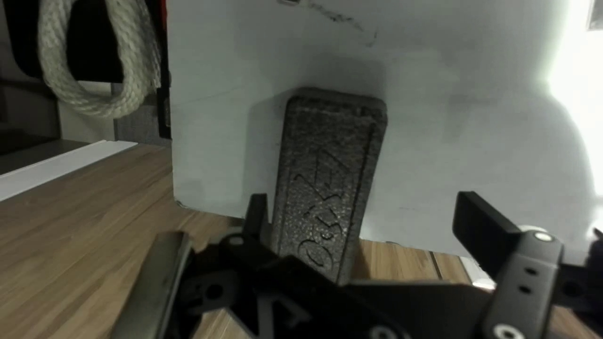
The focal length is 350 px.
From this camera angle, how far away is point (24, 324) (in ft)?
1.488

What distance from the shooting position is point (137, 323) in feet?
0.260

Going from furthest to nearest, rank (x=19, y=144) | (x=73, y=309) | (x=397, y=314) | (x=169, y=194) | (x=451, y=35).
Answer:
(x=19, y=144), (x=169, y=194), (x=73, y=309), (x=451, y=35), (x=397, y=314)

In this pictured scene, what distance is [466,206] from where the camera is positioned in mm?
152

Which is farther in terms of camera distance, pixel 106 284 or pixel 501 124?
pixel 106 284

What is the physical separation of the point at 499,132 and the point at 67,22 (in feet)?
1.002

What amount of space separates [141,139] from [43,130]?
0.345 m

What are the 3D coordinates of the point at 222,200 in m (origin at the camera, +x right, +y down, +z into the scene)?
(-0.052, 0.020, 0.229)

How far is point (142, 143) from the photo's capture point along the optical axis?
126.3 centimetres

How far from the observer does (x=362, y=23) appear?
0.582 feet

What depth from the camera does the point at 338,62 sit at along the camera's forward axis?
0.608ft

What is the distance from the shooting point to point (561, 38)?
165 millimetres

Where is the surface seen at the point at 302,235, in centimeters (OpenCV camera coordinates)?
(0.1, 3.7, 19.6)

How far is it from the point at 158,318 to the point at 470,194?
0.416 ft

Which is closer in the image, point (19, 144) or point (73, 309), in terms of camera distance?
point (73, 309)

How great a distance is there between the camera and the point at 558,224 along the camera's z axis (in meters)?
0.192

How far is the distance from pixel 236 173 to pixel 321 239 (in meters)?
0.069

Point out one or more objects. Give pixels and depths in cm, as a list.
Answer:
- white table [447, 141]: 18.9 cm
